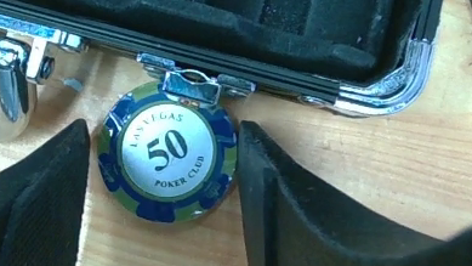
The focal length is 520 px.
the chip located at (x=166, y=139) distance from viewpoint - 14.4 cm
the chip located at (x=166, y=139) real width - 3.9 cm
